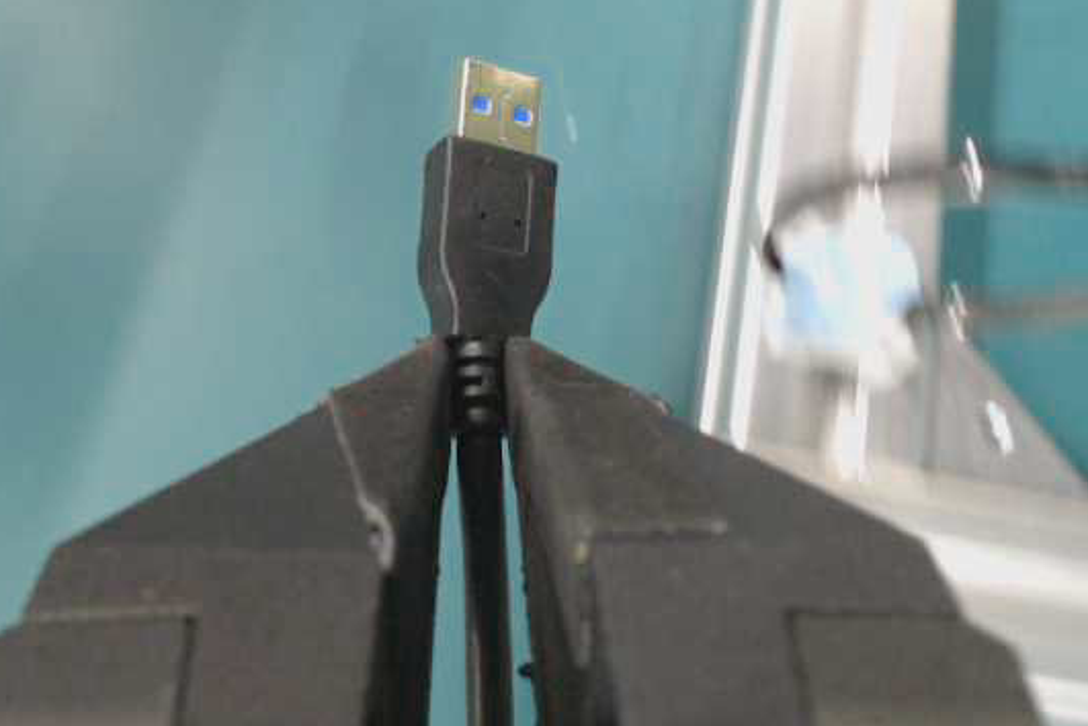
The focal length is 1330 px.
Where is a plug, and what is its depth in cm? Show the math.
Position in the image: (486, 226)
Edge pixels: (425, 194), (554, 205)
Size in pixels = sqrt((554 - 425)^2 + (205 - 194)^2) = 129 px
Physical size ≈ 1.6 cm
Distance from the camera = focal length * physical size / size in pixels = 1330 * 1.6 / 129 = 16.5 cm
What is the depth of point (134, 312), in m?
0.223
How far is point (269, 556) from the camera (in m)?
0.078
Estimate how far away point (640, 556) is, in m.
0.079
